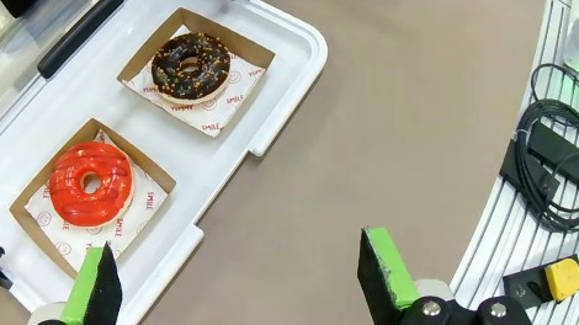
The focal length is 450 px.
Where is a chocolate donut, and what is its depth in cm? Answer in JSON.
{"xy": [191, 68], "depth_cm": 51.6}
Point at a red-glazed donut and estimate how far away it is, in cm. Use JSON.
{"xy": [81, 208], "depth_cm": 43.7}
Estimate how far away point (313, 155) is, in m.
0.49
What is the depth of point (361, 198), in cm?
46.7
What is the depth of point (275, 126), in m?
0.48
